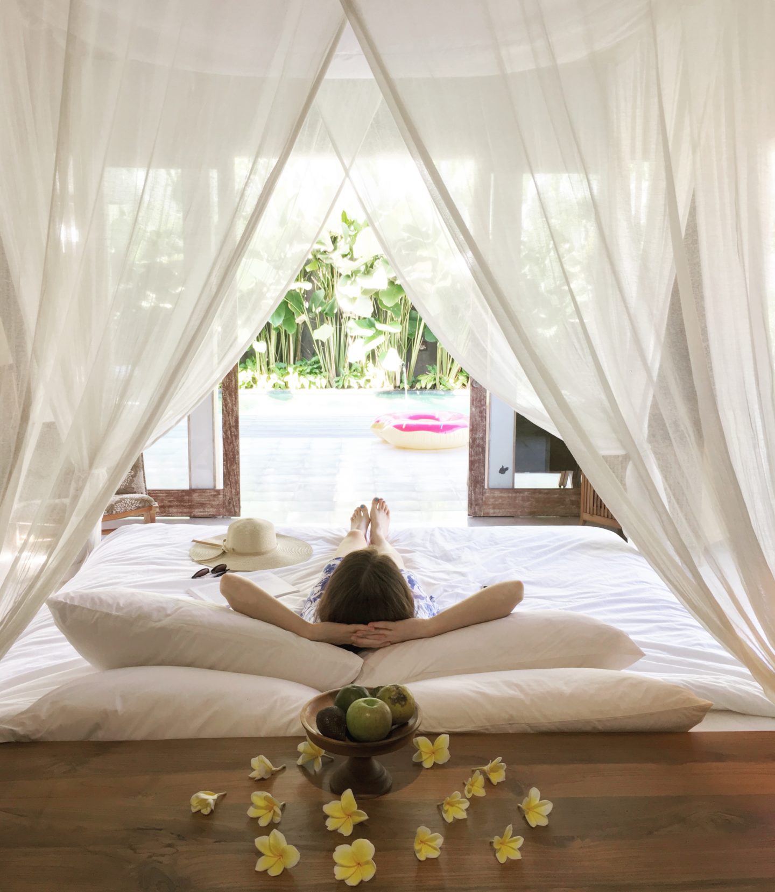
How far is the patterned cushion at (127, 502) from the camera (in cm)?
432.0
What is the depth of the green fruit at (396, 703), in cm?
130.9
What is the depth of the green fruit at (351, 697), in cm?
132.4
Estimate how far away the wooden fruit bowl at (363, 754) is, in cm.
131.5
